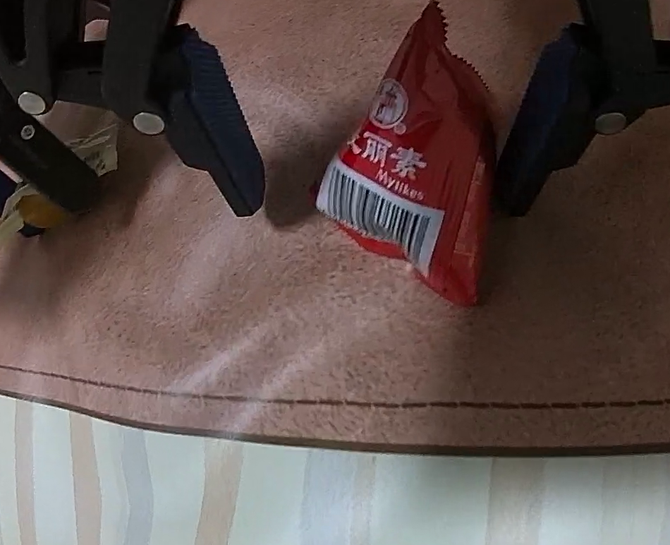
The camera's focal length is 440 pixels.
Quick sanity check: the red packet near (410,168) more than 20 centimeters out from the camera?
No
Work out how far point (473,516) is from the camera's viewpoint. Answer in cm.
7.9
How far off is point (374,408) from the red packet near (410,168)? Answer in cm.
5.4
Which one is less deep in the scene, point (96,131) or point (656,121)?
point (656,121)
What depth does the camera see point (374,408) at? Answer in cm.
9.6
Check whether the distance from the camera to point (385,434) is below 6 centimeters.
No
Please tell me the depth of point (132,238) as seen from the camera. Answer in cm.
14.3
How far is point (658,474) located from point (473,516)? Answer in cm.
4.3
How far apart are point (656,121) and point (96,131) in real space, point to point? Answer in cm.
20.1
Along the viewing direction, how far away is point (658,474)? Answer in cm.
6.6
